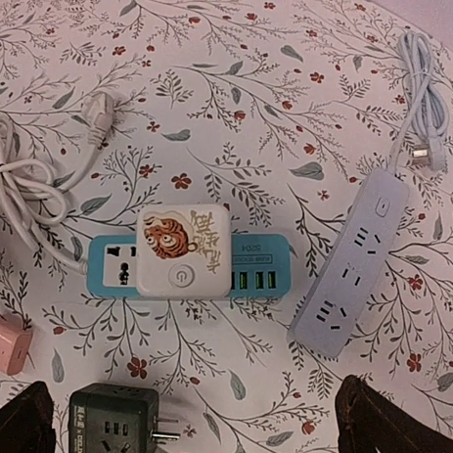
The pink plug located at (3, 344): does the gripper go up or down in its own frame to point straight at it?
In the end effector's frame, pointing straight at the pink plug located at (3, 344) requires the gripper to move down.

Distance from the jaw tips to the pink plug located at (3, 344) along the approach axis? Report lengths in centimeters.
About 11.8 cm along the axis.

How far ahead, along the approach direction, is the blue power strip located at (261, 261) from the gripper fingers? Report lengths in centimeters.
15.3 cm along the approach axis.

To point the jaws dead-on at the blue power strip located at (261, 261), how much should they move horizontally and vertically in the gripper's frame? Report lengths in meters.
It's 0.053 m to the right and 0.038 m down in the gripper's frame.

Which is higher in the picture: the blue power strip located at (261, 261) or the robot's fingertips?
The blue power strip located at (261, 261) is higher in the picture.

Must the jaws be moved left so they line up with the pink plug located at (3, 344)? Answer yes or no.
Yes.

